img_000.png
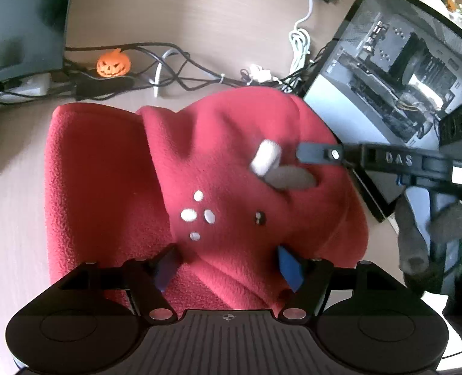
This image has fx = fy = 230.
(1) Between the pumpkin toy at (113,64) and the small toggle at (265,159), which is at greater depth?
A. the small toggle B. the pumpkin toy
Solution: B
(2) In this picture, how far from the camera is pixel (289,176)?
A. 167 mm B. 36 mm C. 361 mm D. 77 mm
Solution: A
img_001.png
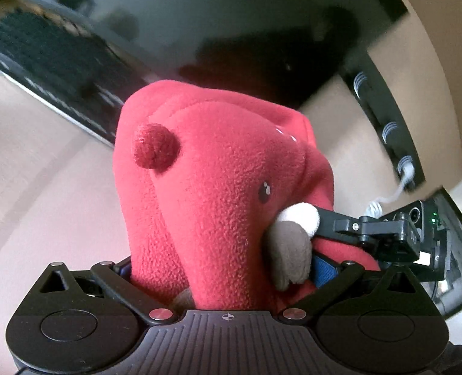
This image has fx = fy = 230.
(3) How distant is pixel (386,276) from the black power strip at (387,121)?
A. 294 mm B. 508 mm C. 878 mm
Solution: B
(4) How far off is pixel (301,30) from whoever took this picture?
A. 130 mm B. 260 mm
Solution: B
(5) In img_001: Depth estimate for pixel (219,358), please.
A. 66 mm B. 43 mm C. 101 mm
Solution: B
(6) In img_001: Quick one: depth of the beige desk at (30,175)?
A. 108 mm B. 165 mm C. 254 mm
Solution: B
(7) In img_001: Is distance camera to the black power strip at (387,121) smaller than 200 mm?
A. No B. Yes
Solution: A
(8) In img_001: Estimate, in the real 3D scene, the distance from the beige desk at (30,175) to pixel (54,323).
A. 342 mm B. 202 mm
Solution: B
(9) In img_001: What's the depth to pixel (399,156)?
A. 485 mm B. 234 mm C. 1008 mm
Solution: A
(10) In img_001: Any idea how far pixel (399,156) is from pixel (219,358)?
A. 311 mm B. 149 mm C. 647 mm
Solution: C
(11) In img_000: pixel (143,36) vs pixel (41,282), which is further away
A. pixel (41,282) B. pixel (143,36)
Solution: B
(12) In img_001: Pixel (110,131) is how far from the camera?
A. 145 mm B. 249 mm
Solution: B
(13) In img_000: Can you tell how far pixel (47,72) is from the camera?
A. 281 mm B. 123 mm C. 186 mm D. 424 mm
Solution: C
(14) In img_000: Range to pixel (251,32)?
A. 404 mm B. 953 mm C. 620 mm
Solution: A
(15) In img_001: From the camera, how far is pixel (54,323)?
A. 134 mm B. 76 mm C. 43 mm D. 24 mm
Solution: C
